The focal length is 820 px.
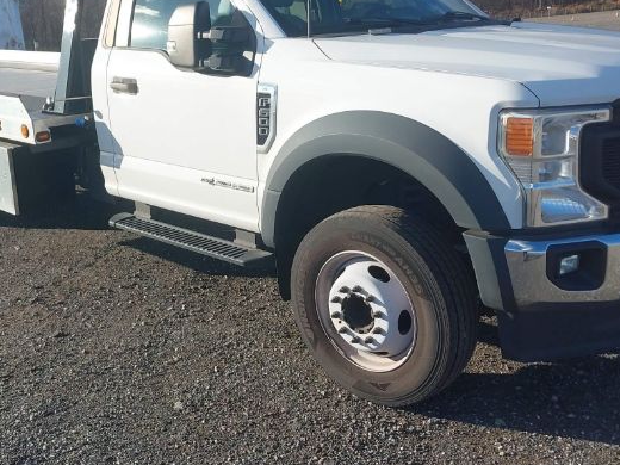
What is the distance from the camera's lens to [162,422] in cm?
385

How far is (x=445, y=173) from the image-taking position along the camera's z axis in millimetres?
3473

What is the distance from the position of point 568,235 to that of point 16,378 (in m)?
2.89

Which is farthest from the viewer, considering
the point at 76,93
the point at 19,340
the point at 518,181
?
the point at 76,93

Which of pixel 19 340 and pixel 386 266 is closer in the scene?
pixel 386 266

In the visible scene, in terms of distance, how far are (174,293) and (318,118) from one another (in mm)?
2001

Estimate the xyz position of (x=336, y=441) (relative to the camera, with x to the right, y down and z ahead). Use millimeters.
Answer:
(115, 922, 3690)

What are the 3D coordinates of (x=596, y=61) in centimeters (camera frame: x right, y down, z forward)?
(123, -74, 355)

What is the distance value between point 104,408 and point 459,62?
236 centimetres

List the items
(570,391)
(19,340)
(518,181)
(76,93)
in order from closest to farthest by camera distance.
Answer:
(518,181) < (570,391) < (19,340) < (76,93)

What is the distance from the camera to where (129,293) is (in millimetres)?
5494

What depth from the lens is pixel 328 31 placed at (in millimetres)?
4494

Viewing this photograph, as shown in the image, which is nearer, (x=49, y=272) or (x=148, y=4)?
(x=148, y=4)

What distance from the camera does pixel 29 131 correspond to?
5.44 m

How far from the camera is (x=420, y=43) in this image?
4132mm

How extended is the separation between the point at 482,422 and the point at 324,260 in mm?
1031

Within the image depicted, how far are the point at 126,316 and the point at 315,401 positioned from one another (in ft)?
5.29

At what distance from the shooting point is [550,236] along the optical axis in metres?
3.40

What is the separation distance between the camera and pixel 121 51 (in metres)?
5.12

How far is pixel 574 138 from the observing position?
331cm

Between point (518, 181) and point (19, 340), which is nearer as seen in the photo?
point (518, 181)

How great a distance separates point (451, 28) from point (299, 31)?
3.11ft

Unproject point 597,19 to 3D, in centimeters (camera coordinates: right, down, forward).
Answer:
(1927, -1431, 5533)
